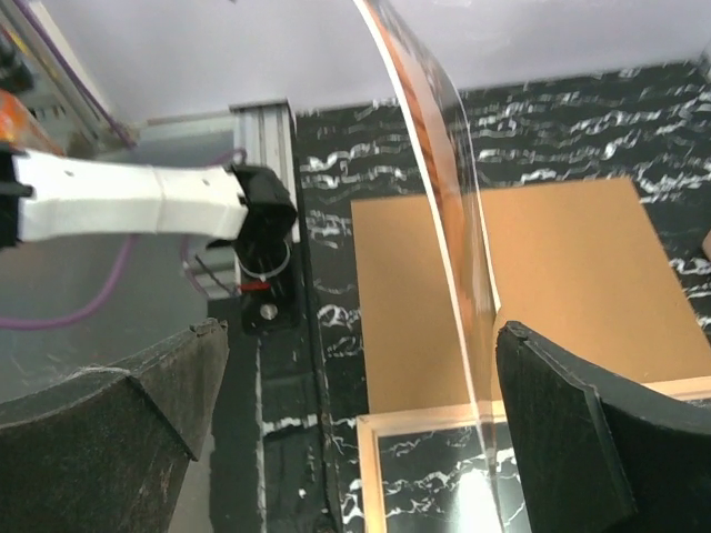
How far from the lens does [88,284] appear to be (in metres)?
0.652

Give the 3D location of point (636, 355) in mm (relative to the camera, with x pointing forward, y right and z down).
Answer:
(538, 327, 104)

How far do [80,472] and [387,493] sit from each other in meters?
0.461

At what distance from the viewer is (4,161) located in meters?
0.401

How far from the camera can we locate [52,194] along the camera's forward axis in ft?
1.317

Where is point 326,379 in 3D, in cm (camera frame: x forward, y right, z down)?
(55.7, -3.3, 13.0)

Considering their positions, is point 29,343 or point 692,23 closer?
point 29,343

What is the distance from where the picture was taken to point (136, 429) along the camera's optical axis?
9.5 cm

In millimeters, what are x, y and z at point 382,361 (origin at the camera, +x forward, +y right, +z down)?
(559, 32, 110)

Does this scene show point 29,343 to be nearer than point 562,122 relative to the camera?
Yes

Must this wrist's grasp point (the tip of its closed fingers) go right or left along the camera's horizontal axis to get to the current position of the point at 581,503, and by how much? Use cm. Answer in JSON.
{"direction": "right", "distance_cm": 4.0}

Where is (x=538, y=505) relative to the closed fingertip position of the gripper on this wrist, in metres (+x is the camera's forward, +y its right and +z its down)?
(-0.042, 0.041, 0.036)

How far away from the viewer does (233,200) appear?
1.655 ft

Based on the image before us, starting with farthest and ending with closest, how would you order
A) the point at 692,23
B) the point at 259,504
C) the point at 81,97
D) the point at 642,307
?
the point at 692,23 > the point at 81,97 > the point at 642,307 > the point at 259,504

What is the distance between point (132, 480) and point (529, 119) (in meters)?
0.784

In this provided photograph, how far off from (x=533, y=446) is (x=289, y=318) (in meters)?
0.505

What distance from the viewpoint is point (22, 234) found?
403 millimetres

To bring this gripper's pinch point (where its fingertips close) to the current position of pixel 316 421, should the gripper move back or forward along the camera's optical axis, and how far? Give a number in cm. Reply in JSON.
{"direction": "forward", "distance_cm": 38.5}

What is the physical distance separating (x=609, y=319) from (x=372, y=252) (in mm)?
305

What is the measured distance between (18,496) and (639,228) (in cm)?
71.5

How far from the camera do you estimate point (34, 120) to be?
683 millimetres

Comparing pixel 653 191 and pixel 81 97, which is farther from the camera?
pixel 81 97

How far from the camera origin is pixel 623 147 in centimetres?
71.0

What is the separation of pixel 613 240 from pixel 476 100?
323 millimetres

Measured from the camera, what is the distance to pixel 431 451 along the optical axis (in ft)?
1.659

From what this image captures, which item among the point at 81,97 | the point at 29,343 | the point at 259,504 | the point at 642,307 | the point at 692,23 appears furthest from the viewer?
the point at 692,23

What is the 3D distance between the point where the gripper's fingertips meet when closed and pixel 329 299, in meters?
0.462
